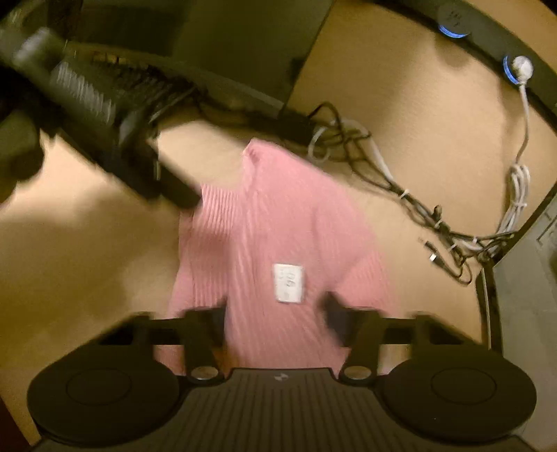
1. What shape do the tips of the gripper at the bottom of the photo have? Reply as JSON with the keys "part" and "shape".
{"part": "gripper tips", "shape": "rounded"}
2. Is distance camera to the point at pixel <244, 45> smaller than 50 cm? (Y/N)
Y
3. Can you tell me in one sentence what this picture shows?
A crumpled pink, cloth-like item sits on a light wooden surface in front of the dark gripper, with tangled cables and some dark equipment behind it.
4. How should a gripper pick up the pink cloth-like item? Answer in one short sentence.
Pinch a raised fold gently and lift slowly, keeping clear of the nearby cables.
